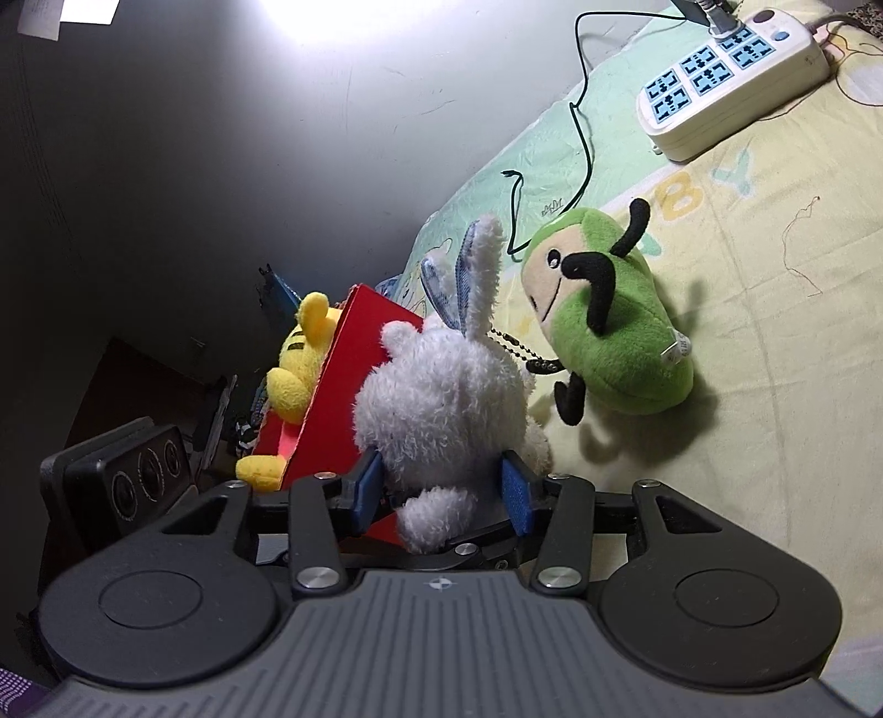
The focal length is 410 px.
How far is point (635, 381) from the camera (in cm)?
16.4
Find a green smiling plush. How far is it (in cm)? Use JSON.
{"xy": [586, 283], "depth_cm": 18.4}
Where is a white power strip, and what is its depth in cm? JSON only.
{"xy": [737, 78], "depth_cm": 16.9}
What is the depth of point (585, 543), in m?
0.07
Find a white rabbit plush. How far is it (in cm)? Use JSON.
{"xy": [446, 405], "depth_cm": 12.9}
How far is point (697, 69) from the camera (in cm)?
20.8
